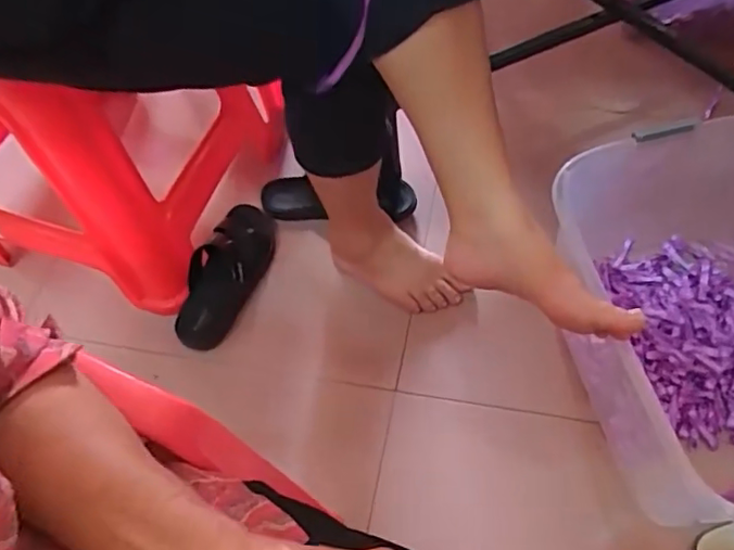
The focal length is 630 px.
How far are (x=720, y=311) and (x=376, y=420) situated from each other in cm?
52.3

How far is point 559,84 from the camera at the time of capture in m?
1.064

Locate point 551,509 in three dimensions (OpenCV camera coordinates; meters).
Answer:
(0.255, 0.325, 0.841)

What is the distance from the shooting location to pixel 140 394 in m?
0.423

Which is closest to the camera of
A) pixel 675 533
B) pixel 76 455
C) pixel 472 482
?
pixel 76 455

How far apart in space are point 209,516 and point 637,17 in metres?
1.028

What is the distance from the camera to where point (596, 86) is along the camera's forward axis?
1.092 metres

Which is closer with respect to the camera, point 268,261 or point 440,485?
point 440,485

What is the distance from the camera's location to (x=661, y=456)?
0.741m

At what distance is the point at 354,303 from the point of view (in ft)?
3.158

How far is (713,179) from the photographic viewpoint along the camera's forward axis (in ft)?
3.311

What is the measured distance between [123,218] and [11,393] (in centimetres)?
53.3

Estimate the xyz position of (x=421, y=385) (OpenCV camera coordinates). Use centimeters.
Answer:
(8.1, 16.2, 90.7)

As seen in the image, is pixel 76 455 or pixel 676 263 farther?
pixel 676 263

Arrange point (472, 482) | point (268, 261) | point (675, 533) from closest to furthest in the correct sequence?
point (675, 533), point (472, 482), point (268, 261)

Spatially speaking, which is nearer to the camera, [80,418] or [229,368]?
[80,418]

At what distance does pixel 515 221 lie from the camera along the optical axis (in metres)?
0.630

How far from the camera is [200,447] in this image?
1.466 ft

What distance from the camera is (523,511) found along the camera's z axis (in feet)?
2.803

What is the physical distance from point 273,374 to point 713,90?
34.73 inches

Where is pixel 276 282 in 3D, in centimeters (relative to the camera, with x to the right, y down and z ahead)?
(-13.7, 1.2, 97.6)

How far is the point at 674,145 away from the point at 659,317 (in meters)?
0.329

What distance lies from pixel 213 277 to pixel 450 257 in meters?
0.434
